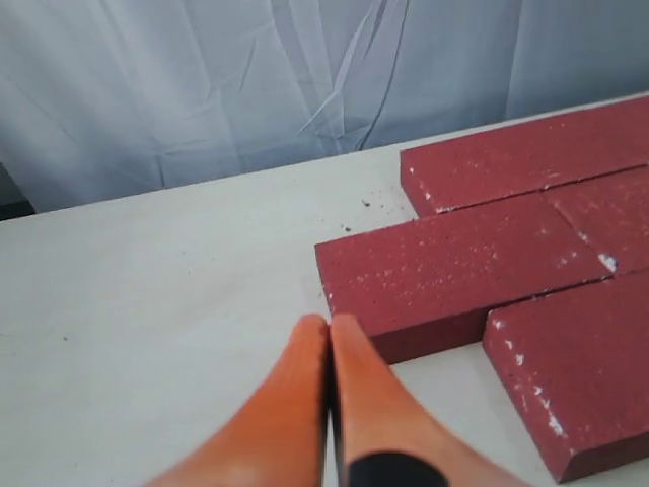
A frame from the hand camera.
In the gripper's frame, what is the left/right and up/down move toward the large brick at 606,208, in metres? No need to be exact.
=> right 0.27 m, then down 0.08 m
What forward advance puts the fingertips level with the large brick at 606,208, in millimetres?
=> 351 mm
